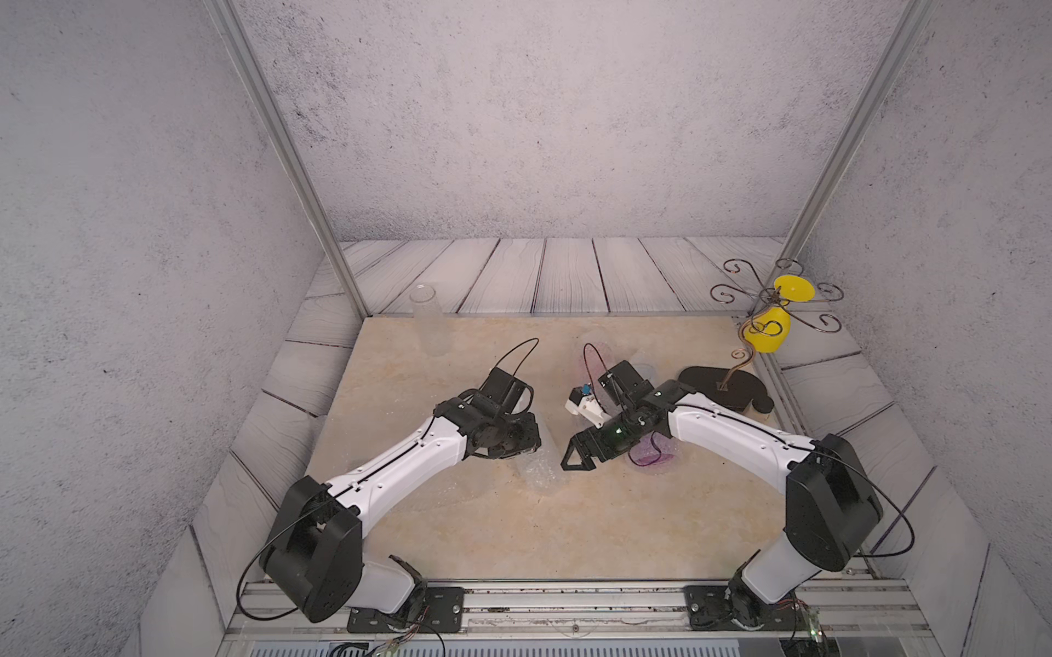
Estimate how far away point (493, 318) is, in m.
1.232
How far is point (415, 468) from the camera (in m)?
0.504
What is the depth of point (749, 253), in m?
1.116
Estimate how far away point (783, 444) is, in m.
0.491
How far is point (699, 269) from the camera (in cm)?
116.1
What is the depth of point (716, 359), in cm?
113.0
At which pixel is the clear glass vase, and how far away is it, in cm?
(432, 326), 118.8 cm
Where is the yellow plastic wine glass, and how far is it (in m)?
(766, 333), 0.747 m
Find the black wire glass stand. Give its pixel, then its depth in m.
(769, 309), 0.843 m
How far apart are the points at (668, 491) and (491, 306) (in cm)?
70.7
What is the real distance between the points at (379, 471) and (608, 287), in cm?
87.8
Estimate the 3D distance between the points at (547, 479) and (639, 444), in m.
0.267
